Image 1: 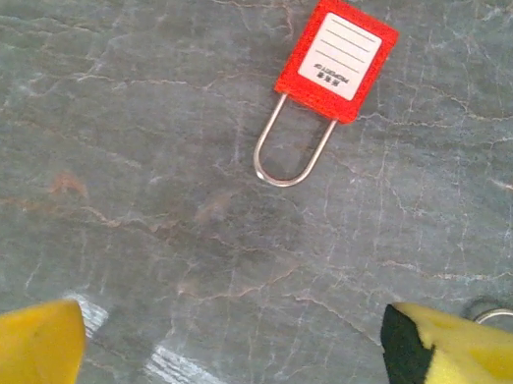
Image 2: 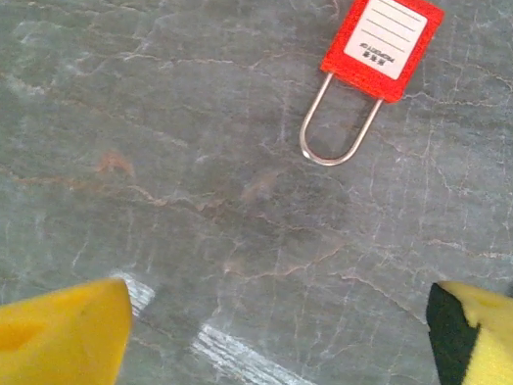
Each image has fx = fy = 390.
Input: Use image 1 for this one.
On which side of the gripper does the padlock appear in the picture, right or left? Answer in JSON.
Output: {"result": "right"}
